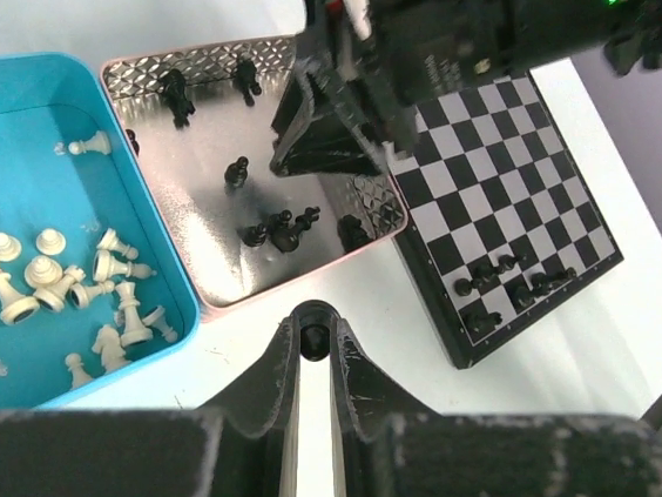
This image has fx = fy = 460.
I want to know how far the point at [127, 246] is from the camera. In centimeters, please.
28.8 cm
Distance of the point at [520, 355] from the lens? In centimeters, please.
42.7 cm
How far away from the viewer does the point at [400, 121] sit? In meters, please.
0.238 m
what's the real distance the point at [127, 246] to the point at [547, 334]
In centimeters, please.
39.0 cm
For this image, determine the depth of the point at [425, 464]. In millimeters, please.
31 mm
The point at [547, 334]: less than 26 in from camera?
yep
